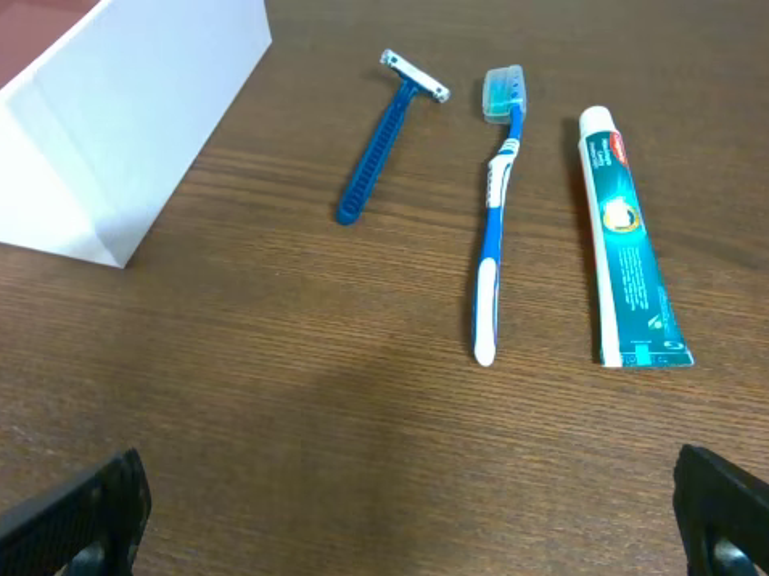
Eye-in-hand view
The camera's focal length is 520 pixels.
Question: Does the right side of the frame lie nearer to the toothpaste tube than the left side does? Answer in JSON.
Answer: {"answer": "yes"}

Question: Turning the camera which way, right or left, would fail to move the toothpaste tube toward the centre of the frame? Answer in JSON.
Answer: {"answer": "left"}

